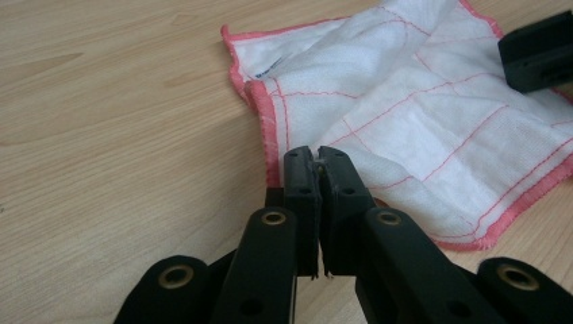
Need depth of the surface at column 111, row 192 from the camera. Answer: 144 mm
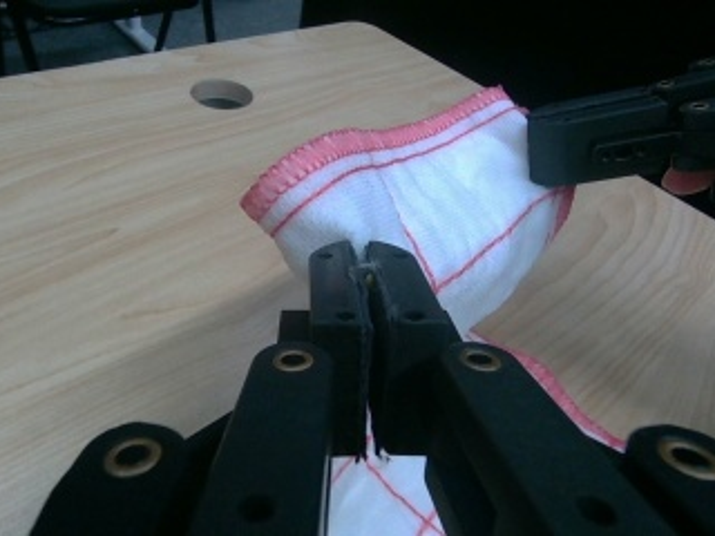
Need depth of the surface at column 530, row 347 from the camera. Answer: 268 mm
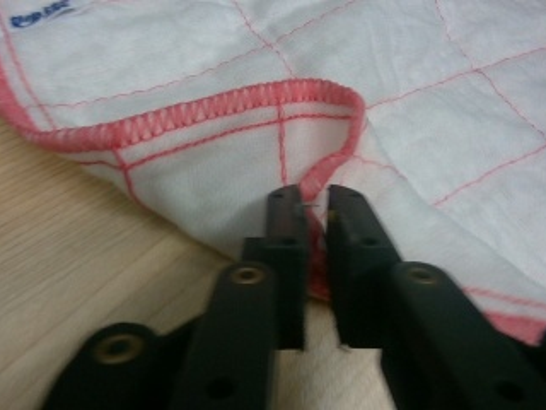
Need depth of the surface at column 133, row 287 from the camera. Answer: 105 mm
